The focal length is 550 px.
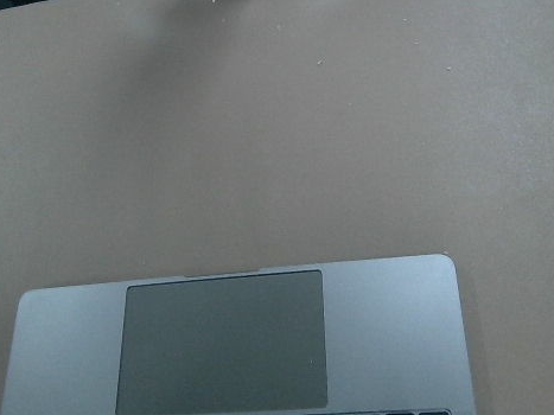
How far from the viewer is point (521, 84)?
38.2 centimetres

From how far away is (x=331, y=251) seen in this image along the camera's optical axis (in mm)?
370

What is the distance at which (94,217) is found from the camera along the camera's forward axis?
427mm

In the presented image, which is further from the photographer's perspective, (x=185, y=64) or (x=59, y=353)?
(x=185, y=64)

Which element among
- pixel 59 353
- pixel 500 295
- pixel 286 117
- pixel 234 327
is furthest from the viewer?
pixel 286 117

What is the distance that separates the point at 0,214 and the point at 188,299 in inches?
7.28

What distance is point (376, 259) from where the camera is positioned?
0.352 meters

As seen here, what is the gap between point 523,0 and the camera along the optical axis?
0.408 meters

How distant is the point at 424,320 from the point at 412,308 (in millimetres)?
10

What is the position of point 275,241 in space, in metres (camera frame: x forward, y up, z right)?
(0.383, -0.024, -0.001)

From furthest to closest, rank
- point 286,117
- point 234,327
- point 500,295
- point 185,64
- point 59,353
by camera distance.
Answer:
point 185,64
point 286,117
point 59,353
point 234,327
point 500,295

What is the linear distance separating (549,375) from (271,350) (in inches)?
6.55

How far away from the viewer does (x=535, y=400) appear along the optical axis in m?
0.308

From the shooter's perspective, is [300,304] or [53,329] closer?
[300,304]

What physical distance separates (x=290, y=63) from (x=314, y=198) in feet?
0.394

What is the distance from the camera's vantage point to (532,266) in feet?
1.099

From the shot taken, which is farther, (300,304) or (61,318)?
(61,318)

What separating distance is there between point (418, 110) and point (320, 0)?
13.5 centimetres

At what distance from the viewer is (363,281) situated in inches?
13.74

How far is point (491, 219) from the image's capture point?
13.85 inches

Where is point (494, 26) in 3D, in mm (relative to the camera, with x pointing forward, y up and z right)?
(406, 137, 164)

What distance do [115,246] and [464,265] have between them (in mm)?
248

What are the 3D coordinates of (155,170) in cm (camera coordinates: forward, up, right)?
(42.9, 2.9, -9.3)
